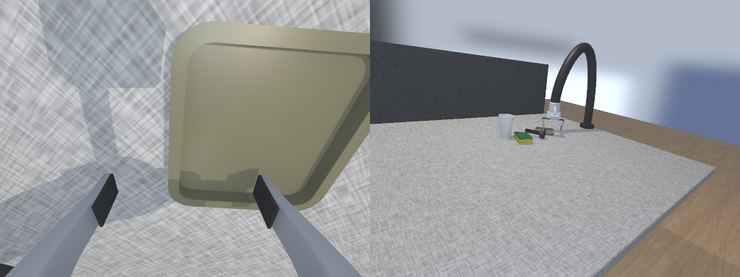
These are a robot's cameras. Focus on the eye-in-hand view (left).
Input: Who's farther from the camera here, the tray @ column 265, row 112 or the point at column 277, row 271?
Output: The point at column 277, row 271 is more distant.
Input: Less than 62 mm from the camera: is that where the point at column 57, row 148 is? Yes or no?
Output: no
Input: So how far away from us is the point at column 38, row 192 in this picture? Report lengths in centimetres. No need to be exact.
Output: Its depth is about 13 cm.
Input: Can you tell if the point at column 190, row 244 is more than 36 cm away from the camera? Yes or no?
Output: no
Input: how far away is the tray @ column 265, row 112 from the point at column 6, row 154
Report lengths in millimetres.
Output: I get 167 mm.
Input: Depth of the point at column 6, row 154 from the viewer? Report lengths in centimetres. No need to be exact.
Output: It's about 11 cm away.
